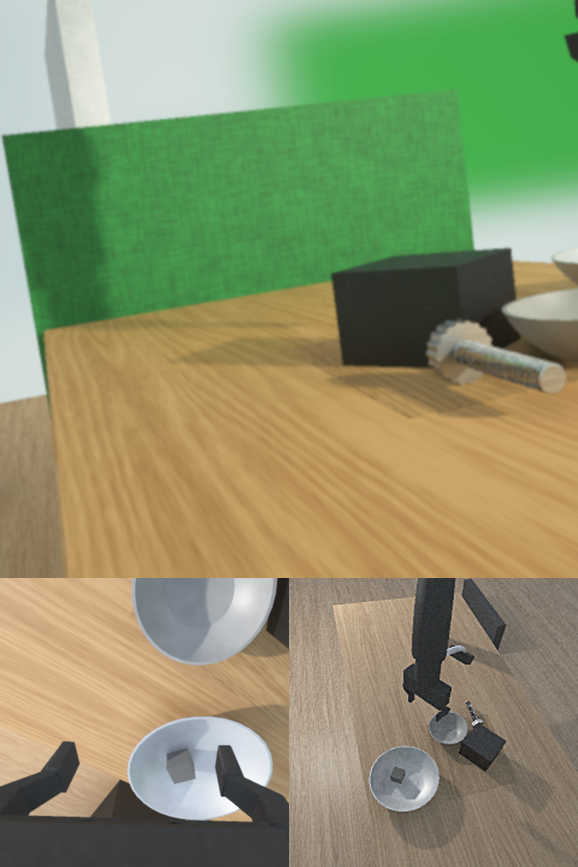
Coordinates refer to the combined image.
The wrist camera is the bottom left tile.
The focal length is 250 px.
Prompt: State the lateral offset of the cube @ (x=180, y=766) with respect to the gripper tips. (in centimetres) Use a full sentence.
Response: The left/right gap between the gripper fingers and the cube @ (x=180, y=766) measures 2.7 centimetres to the right.

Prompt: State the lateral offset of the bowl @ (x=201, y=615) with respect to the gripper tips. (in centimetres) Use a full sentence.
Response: The left/right gap between the gripper fingers and the bowl @ (x=201, y=615) measures 4.4 centimetres to the right.

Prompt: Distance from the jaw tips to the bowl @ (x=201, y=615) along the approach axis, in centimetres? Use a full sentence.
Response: Along the gripper's pointing direction, the bowl @ (x=201, y=615) lies ahead of the fingertips by 15.2 centimetres.

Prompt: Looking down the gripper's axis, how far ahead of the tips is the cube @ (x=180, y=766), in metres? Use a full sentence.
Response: Along where the gripper points, the separation between its tips and the cube @ (x=180, y=766) is 0.126 metres.

